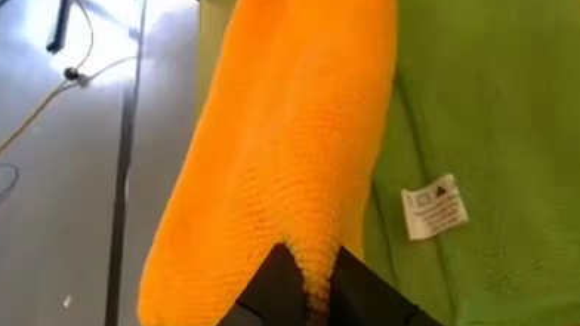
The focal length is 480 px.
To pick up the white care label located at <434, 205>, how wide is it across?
roughly 2.2 centimetres
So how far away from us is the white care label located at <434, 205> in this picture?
roughly 18.5 centimetres
